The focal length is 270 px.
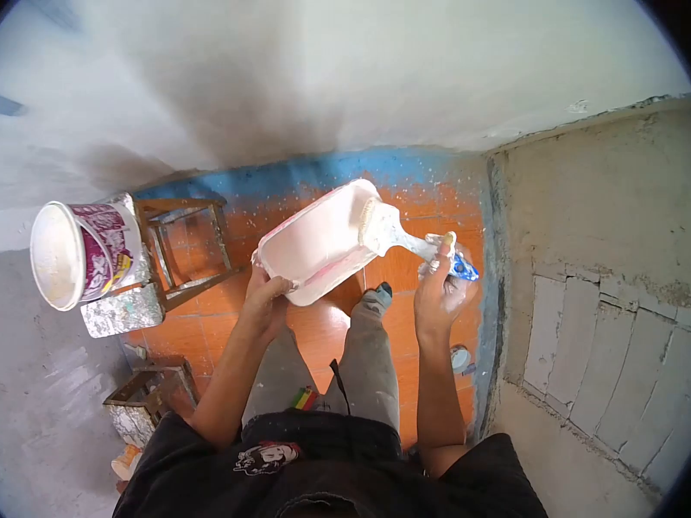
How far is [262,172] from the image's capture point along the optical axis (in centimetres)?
113.7

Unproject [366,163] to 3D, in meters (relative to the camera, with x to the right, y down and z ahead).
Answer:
(0.103, -0.446, 1.191)

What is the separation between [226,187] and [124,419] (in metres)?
1.20

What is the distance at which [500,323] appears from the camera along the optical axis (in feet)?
4.42

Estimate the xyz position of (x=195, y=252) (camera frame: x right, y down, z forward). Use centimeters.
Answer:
(-70.5, -3.7, 111.8)

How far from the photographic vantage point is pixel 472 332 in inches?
53.21

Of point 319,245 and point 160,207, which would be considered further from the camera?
point 160,207

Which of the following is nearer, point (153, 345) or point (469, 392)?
point (153, 345)

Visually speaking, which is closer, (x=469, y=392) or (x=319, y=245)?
(x=319, y=245)

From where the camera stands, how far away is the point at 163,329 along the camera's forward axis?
112.7 centimetres

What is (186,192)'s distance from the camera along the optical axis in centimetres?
112.4

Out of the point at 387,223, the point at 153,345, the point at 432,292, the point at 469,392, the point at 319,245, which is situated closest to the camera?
the point at 432,292

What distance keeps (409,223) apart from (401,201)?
0.11 meters

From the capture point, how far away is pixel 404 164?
1.20 m

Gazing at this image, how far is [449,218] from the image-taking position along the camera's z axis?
1267 mm

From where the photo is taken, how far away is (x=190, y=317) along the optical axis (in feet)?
3.76

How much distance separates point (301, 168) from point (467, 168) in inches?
33.28

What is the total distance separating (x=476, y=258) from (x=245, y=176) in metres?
1.24

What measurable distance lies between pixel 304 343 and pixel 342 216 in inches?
39.58

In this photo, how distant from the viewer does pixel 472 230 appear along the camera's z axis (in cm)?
128.0

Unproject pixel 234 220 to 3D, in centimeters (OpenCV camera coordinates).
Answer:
(-48.6, -17.5, 109.3)

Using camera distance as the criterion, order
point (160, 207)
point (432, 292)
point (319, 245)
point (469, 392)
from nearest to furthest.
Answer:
point (432, 292) → point (319, 245) → point (160, 207) → point (469, 392)

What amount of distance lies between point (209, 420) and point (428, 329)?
0.32m
